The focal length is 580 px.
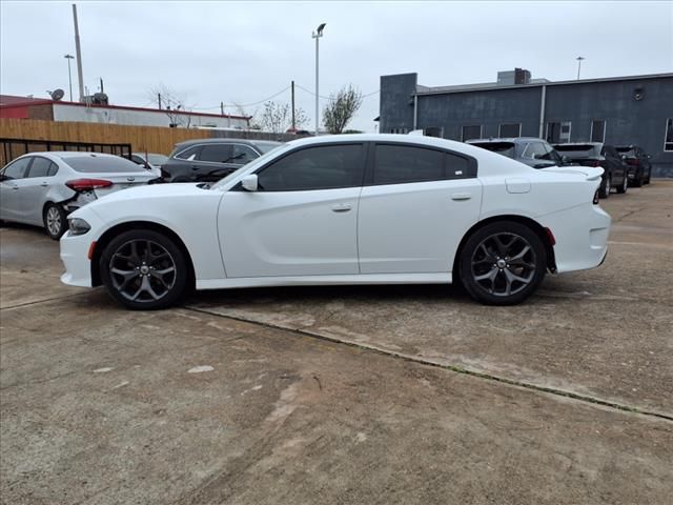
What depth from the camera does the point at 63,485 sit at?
8.39ft

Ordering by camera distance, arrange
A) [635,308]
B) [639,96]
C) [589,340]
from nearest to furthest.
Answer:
[589,340], [635,308], [639,96]

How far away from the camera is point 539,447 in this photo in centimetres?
273

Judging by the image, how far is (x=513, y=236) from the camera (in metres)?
4.91

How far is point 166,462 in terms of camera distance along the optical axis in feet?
8.89

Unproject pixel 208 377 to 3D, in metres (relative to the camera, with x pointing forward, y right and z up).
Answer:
(3.65, -0.81, -0.79)

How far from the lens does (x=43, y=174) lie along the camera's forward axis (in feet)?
31.2

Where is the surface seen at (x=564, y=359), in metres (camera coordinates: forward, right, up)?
(3.78, 1.49, -0.70)

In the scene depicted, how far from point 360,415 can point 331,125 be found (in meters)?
36.1

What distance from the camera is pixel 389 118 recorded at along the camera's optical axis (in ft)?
111

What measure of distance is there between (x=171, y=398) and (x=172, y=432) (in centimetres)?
42

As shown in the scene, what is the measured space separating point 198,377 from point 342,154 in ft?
7.81

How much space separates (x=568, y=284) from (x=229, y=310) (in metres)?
3.33

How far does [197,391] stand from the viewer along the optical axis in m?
3.45

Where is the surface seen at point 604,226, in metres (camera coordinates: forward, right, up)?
(5.00, 2.32, 0.22)

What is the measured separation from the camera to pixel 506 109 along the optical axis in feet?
98.2

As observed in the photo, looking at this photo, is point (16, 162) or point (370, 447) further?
point (16, 162)

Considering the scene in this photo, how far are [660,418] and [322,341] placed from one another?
2.18 metres

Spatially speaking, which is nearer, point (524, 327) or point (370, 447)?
point (370, 447)

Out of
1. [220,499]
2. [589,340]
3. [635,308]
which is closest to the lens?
[220,499]

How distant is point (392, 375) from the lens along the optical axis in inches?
142

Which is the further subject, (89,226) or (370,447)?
(89,226)

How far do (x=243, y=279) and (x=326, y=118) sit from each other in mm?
34610
